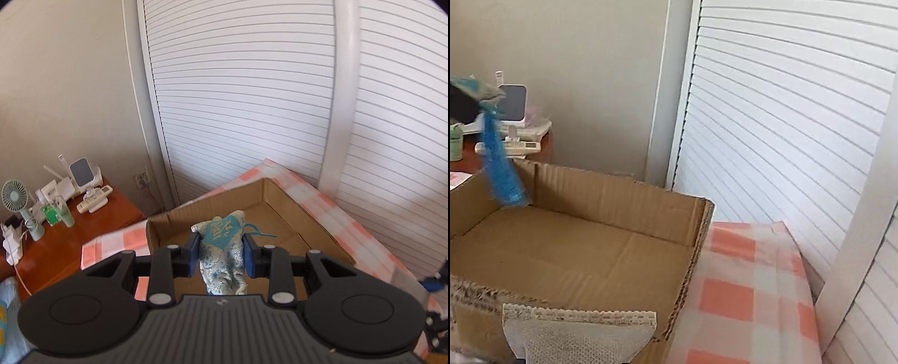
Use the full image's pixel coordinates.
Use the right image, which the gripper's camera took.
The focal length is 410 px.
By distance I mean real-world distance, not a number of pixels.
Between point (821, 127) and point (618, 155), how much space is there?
72.2 centimetres

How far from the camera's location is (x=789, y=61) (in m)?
0.626

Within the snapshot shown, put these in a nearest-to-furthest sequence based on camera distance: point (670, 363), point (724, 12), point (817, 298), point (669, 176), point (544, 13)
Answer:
point (670, 363)
point (817, 298)
point (724, 12)
point (544, 13)
point (669, 176)

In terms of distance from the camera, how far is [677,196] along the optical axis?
0.472m

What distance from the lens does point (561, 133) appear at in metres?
1.105

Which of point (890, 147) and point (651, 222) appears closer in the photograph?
point (890, 147)

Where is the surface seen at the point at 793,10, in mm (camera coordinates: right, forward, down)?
(198, 603, -273)

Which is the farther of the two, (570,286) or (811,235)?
(811,235)

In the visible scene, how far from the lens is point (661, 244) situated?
47.9cm

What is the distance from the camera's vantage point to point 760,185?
0.704 meters

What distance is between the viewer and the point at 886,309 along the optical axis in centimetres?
35.2

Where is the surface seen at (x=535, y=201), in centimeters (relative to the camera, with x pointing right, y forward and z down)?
(-17.0, 49.8, 2.2)

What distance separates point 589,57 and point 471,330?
2.938 ft

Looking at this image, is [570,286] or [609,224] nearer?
[570,286]

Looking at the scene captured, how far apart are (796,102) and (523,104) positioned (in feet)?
1.749

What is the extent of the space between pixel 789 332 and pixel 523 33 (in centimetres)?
92.4

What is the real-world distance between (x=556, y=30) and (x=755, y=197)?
65.4cm

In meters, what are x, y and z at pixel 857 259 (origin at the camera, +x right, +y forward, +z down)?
(0.194, 0.403, 0.069)

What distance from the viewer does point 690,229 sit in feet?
1.579

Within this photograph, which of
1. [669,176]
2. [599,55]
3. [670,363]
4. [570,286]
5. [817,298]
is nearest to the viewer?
[670,363]

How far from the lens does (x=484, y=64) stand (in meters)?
0.971

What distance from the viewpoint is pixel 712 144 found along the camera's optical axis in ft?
3.008

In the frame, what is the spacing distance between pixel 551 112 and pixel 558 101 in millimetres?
36
